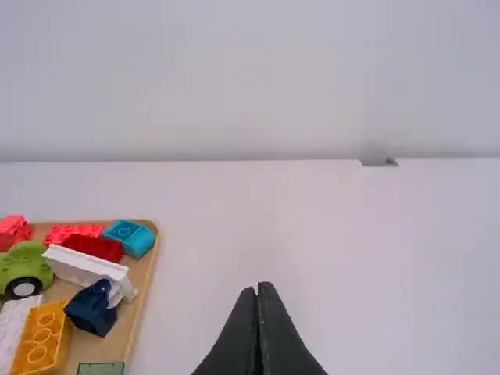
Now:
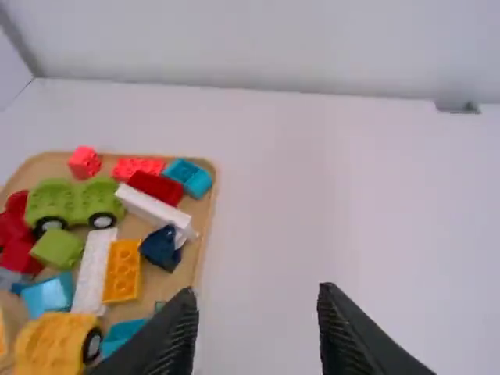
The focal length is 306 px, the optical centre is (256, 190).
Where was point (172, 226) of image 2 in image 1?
[105, 279]
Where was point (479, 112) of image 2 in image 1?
[396, 164]
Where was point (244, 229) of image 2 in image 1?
[187, 282]
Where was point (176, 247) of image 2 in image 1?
[109, 305]
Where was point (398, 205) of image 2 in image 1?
[339, 244]
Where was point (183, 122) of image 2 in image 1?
[126, 190]
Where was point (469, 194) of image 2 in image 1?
[401, 229]
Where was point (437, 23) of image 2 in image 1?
[346, 96]
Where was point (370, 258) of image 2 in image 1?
[319, 295]
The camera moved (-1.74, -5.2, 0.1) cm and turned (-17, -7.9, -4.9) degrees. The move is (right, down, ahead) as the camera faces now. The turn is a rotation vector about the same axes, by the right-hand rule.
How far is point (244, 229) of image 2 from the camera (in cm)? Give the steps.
Match in image 1: (187, 282)
Lens distortion: small
Without the rotation = (187, 282) rotated by (17, 7.9, 4.9) degrees = (229, 184)
Disparity in y = 184 - 229 = -45 px
Pixels from centre = 184 - 190 = -6 px
Depth = (focal length * move down - pixels from centre * move ahead) / disparity = (306 * (-5.2) - (-6) * 0.1) / (-45) = (-1591.2 - (-0.6)) / (-45) = -1590.6 / (-45) = 35.3 cm
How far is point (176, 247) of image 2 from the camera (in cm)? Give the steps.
Match in image 1: (109, 305)
Lens distortion: small
Without the rotation = (109, 305) rotated by (17, 7.9, 4.9) degrees = (160, 196)
Disparity in y = 196 - 247 = -51 px
Pixels from centre = 196 - 190 = 6 px
Depth = (focal length * move down - pixels from centre * move ahead) / disparity = (306 * (-5.2) - 6 * 0.1) / (-51) = (-1591.2 - 0.6) / (-51) = -1591.8 / (-51) = 31.2 cm
